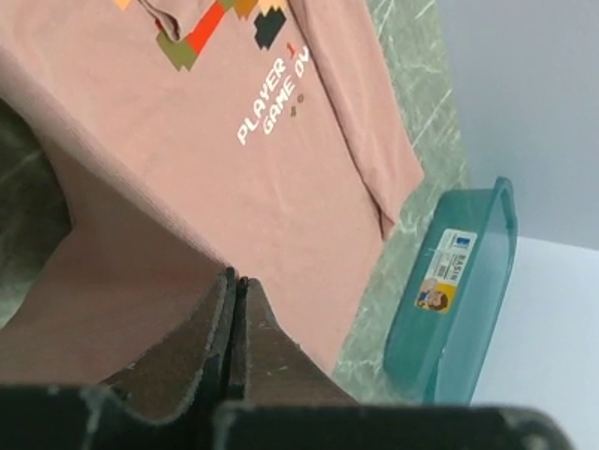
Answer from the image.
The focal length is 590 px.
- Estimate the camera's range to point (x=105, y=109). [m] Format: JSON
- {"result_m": 0.327}
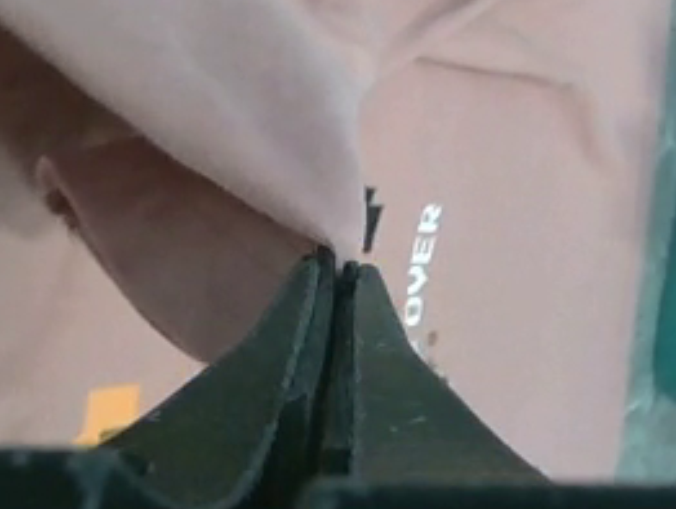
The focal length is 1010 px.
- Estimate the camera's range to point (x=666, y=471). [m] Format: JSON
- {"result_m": 0.834}
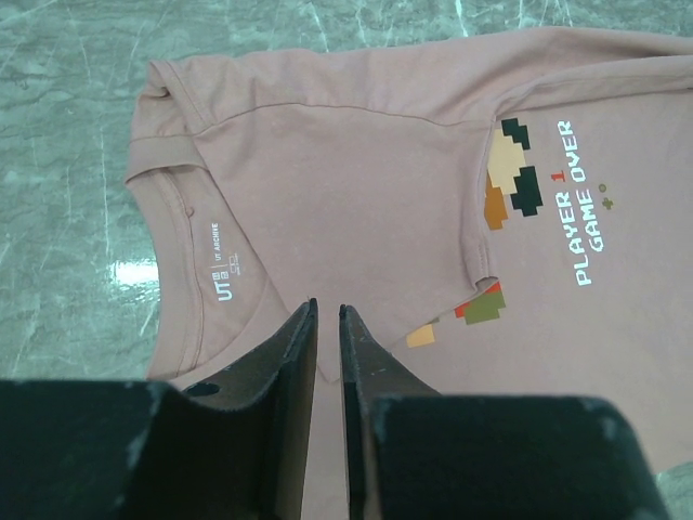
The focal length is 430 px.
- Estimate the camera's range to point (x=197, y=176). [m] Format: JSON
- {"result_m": 0.293}
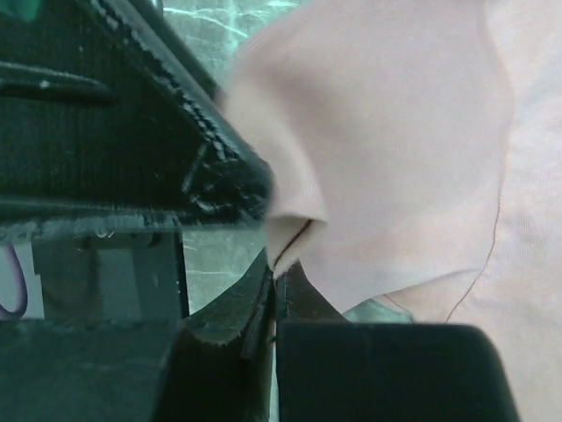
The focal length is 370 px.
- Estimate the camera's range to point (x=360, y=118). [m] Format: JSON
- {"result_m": 0.207}
